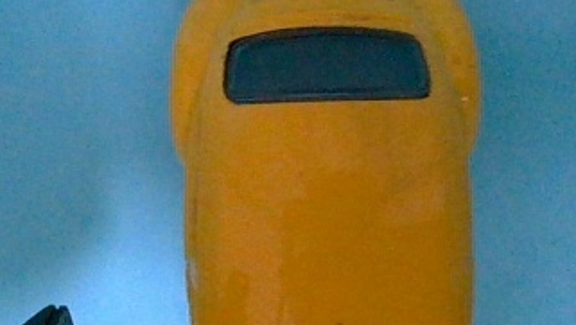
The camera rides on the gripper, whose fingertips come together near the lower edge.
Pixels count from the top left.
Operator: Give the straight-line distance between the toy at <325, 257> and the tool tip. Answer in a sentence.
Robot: From the end effector fingertips to the toy at <325, 257> it is 2.4 cm.
